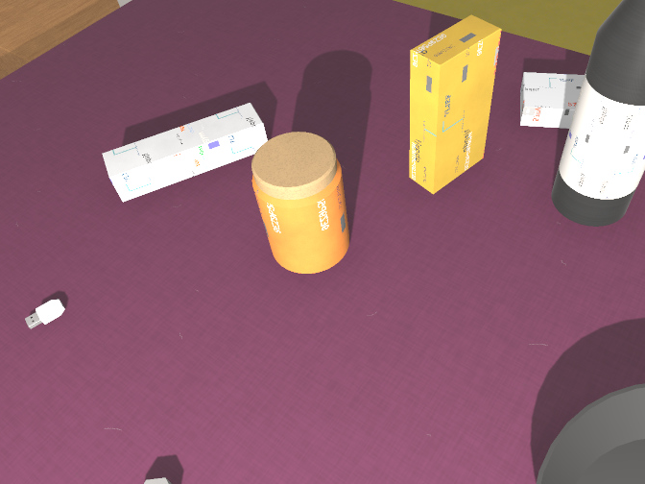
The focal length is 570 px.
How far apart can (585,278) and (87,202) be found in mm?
539

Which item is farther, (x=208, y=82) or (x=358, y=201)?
(x=208, y=82)

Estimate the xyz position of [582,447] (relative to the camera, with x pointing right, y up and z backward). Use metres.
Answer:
(0.191, -0.151, -0.410)

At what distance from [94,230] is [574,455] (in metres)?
0.516

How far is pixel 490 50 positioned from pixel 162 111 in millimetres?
434

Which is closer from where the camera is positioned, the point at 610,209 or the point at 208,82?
the point at 610,209

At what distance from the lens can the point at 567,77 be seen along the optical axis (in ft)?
2.210

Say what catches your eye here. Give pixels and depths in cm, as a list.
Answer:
- jar (301, 201): 48.6 cm
- box (184, 152): 64.6 cm
- plug (45, 313): 56.3 cm

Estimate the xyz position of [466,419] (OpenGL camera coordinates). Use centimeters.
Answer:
(11.7, -14.3, -45.7)

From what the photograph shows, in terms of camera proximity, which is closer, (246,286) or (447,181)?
(246,286)

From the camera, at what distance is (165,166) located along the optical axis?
64.9 cm

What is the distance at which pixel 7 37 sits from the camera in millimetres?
2282

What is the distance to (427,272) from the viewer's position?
55.2cm

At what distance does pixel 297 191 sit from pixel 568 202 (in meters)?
0.280

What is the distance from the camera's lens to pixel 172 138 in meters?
0.661

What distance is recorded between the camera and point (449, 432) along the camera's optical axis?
45.2 centimetres

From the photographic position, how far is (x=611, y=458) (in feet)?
1.380

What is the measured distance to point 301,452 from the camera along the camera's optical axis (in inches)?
17.99
